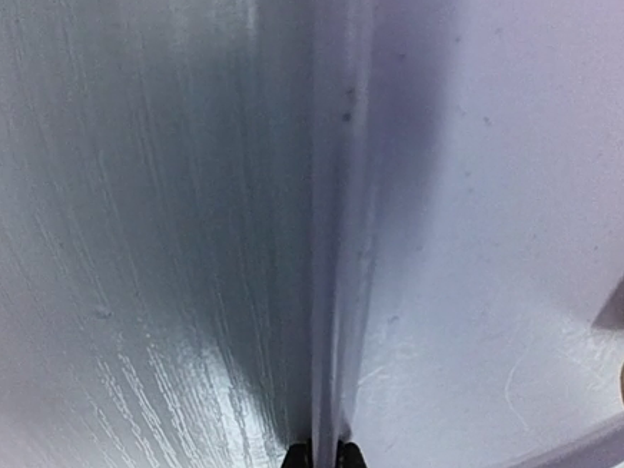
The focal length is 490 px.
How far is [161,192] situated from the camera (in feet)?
0.167

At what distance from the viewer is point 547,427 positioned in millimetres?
129

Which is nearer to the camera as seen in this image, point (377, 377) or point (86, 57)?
point (86, 57)

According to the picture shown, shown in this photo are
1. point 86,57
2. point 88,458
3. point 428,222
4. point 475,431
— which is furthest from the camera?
point 475,431

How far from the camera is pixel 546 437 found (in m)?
0.134

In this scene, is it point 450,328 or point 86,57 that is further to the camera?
point 450,328

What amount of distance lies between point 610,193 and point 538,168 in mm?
19

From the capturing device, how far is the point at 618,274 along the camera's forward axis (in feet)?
0.274

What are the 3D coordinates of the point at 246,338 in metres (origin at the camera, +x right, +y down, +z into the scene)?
(-0.009, 0.015, 0.069)

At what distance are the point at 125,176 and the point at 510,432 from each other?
12.1 cm

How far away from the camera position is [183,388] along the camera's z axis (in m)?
0.074

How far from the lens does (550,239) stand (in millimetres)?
71

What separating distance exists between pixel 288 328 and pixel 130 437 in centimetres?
4.0

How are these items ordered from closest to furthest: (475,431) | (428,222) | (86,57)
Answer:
(86,57)
(428,222)
(475,431)

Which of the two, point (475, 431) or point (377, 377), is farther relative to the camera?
point (475, 431)

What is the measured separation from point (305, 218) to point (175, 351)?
0.029 m

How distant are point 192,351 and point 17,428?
0.040 m

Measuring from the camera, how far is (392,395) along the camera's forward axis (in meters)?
0.089

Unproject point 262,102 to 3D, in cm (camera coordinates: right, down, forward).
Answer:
(-0.5, -1.3, 4.7)

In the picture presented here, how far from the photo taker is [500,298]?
0.254 feet

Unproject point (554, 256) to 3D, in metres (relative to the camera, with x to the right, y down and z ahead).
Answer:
(0.040, 0.004, 0.074)

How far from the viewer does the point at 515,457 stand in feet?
0.451
